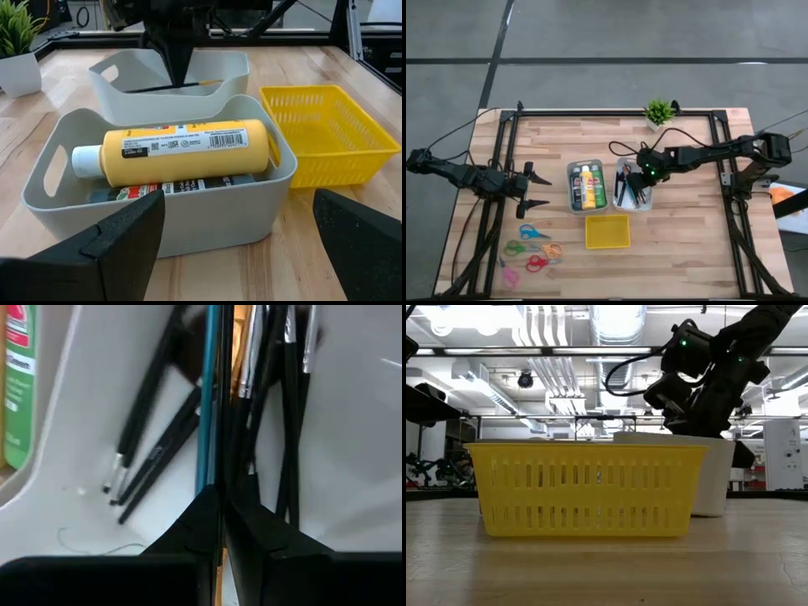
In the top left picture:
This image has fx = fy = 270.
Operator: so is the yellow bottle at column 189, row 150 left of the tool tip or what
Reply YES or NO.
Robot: YES
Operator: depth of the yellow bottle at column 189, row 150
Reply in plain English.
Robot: Somewhere near 22.0 centimeters.
